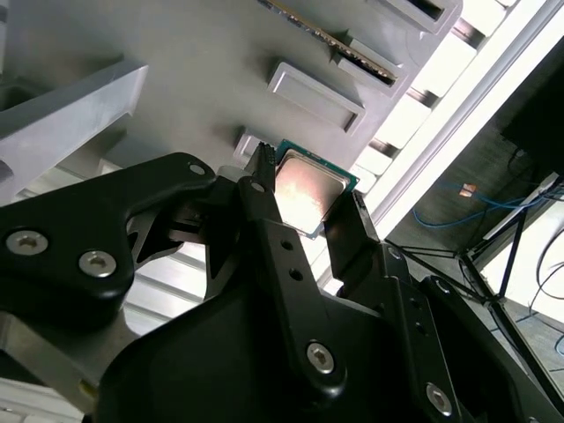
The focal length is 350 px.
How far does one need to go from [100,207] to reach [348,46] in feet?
0.485

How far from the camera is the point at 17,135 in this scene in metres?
0.112

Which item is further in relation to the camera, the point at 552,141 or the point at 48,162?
the point at 552,141

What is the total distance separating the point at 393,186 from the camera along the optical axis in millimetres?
252

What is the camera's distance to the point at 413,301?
9.4 centimetres

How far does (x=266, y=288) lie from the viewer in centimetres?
7.6

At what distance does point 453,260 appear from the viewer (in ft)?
4.193

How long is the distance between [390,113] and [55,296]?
0.206 m

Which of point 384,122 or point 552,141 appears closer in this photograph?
point 384,122

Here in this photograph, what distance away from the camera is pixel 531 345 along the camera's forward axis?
64.26 inches

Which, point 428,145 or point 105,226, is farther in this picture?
point 428,145

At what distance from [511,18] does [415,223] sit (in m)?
1.180

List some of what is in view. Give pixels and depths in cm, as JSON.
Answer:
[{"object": "cpu", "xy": [308, 189], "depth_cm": 14.9}, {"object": "grey fixture plate", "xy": [177, 71], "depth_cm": 20.6}]

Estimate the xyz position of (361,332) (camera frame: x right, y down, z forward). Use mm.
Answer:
(19, 29, 81)

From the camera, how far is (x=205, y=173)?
0.108m

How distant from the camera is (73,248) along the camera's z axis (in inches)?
2.58

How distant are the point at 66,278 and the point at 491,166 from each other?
52.65 inches

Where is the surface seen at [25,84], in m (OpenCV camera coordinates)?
(-0.156, -0.076, 0.209)
